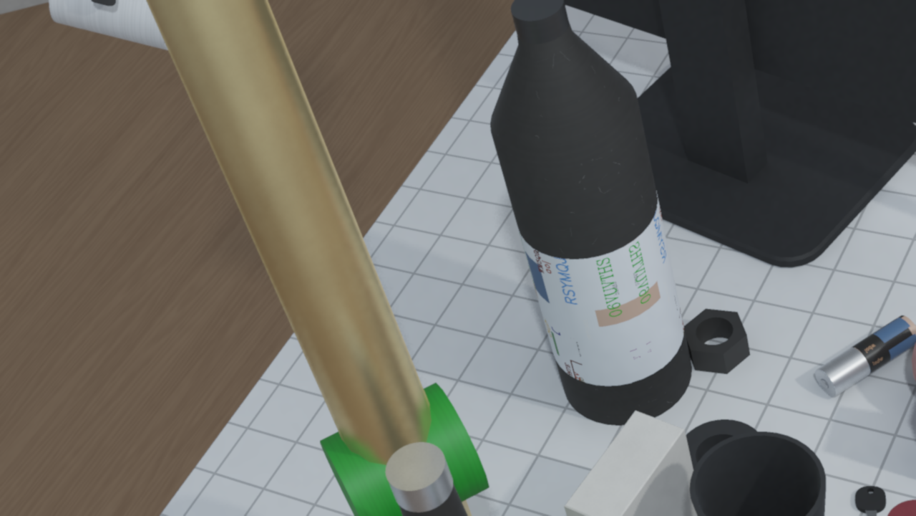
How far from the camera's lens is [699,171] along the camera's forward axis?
1.265 metres

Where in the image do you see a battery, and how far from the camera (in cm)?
(866, 356), 108.9 cm

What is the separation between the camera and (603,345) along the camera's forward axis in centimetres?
106.7

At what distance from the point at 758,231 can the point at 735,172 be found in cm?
6.1

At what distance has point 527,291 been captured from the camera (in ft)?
4.038

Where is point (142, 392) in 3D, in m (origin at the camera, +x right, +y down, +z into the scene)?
(-0.459, 0.195, 2.469)

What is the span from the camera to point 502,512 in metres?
1.091

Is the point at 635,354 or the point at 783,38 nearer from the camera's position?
the point at 635,354

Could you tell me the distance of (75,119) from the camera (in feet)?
9.866

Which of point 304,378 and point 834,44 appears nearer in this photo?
point 834,44

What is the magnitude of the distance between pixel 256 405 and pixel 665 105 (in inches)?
15.62

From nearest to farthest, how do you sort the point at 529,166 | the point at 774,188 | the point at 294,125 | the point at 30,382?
1. the point at 294,125
2. the point at 529,166
3. the point at 774,188
4. the point at 30,382

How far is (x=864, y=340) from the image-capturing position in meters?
1.099

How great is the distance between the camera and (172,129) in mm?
2918

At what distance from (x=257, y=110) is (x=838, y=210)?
1.827 ft

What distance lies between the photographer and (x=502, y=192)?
51.77 inches

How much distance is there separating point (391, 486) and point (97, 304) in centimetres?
188.1

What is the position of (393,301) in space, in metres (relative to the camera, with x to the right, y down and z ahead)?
(-0.048, 0.032, 1.256)

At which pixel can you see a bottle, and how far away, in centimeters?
(590, 221), 99.5 centimeters
